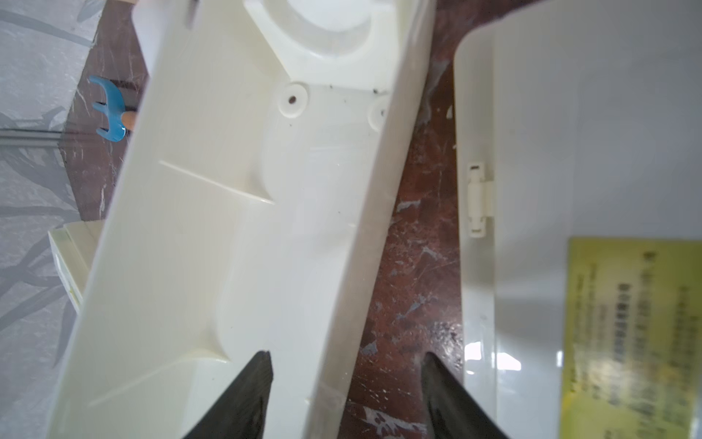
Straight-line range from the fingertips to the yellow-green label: 9.3 cm.
